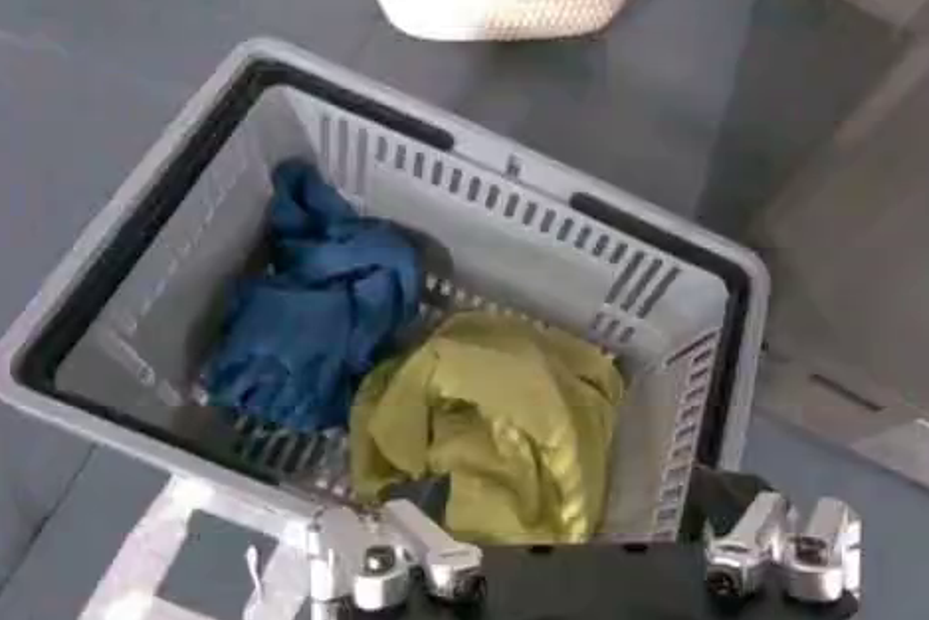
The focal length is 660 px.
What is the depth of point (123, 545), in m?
0.55
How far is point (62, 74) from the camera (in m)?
0.71
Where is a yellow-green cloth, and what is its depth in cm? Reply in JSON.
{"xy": [492, 422], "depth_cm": 53.6}
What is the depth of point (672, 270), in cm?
53.7
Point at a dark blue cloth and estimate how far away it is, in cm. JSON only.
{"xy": [313, 300], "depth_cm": 54.3}
